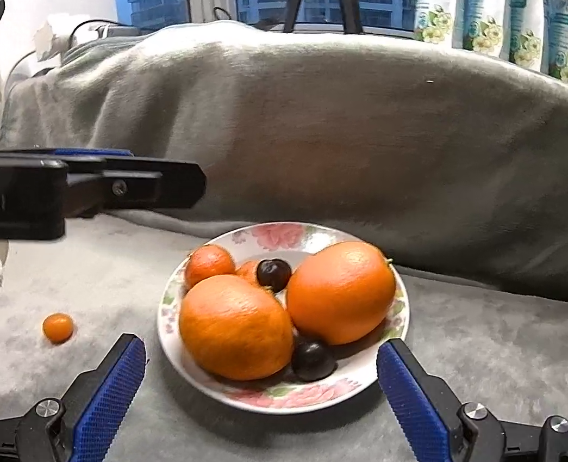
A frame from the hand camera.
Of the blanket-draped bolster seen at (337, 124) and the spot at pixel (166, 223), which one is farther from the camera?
the spot at pixel (166, 223)
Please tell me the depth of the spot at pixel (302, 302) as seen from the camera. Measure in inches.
7.9 in
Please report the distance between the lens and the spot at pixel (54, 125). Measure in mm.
346 mm
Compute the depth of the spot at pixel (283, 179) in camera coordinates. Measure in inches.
11.5 in
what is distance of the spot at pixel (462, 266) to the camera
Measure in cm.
27.7 cm
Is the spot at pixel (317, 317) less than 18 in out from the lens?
yes
